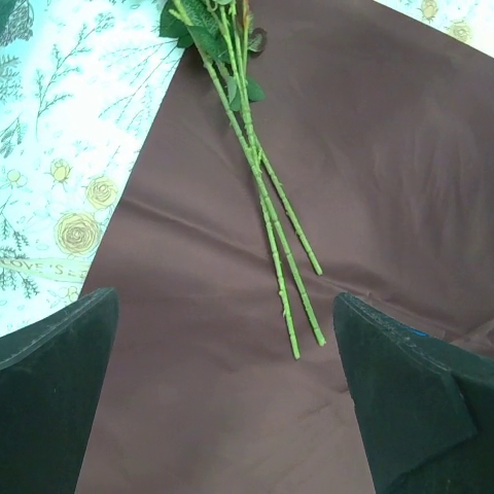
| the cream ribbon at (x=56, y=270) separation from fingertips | 24 centimeters |
